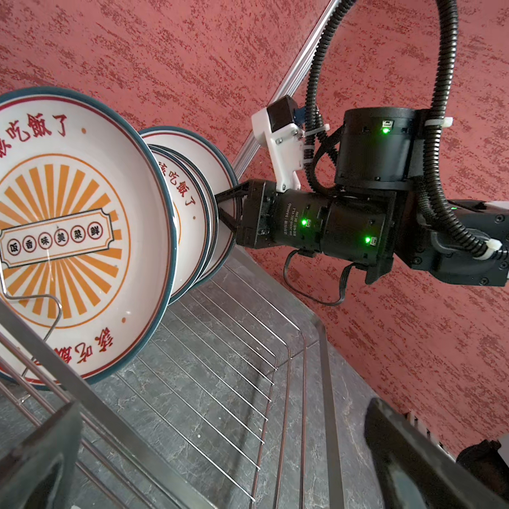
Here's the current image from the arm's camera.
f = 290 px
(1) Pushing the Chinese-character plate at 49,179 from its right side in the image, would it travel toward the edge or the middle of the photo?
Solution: The edge.
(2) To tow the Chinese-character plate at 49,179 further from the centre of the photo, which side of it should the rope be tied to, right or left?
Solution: Left.
